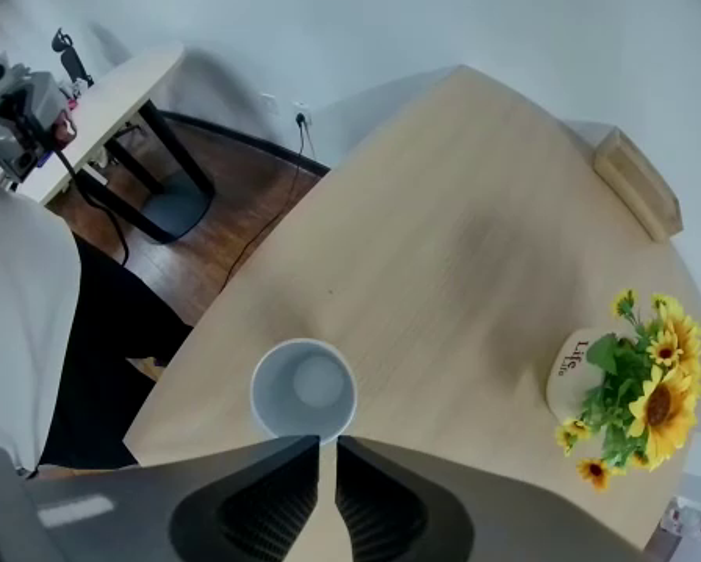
* **closer one (point (x=212, y=204), point (x=352, y=180)):** point (x=352, y=180)
* **depth of point (x=269, y=129):** 1158mm
* **point (x=499, y=163) z distance from camera:** 347mm
* **range to point (x=499, y=392):** 237mm
